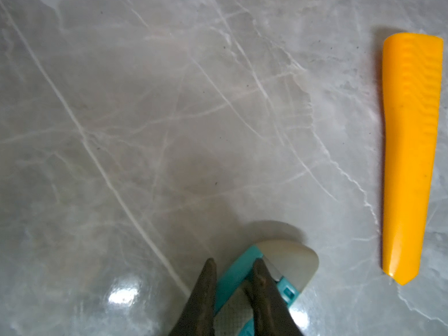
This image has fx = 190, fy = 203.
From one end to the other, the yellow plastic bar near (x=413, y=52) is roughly 14.0 centimeters.
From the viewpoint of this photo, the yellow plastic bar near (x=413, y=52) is 11.2 centimeters away.
